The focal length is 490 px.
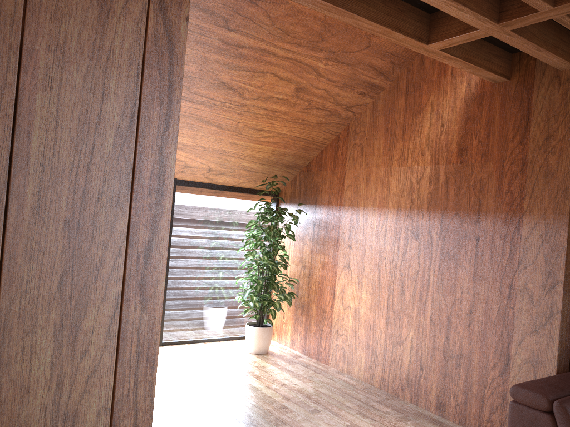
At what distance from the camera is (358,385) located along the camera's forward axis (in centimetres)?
395

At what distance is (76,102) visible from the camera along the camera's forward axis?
4.15ft

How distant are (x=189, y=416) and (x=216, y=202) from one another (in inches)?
89.3

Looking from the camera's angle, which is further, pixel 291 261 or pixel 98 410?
pixel 291 261

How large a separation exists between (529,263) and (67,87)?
2726 mm

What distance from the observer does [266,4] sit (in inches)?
121

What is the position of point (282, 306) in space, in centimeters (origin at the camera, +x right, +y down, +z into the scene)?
(-11, 93, 505)

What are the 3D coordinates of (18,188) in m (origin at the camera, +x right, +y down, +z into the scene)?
(-0.67, -0.07, 1.20)

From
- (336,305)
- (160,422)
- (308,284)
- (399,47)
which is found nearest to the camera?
(160,422)

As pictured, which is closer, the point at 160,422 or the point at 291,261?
the point at 160,422

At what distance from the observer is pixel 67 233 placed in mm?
1268

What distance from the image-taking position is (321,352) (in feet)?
14.8

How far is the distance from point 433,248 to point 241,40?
6.48 ft

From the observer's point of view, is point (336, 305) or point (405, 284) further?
point (336, 305)

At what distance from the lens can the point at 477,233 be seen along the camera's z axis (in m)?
3.29

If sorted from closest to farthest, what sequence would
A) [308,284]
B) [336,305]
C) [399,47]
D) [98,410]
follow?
[98,410] → [399,47] → [336,305] → [308,284]

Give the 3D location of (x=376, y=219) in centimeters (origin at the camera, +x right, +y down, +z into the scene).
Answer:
(68, 2, 407)

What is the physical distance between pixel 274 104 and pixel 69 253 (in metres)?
2.89

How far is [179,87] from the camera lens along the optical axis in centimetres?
142

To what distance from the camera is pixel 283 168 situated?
15.9 ft

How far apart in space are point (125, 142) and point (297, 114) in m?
2.91

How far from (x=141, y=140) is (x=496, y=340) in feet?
8.69

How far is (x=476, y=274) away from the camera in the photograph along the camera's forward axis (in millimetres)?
3281
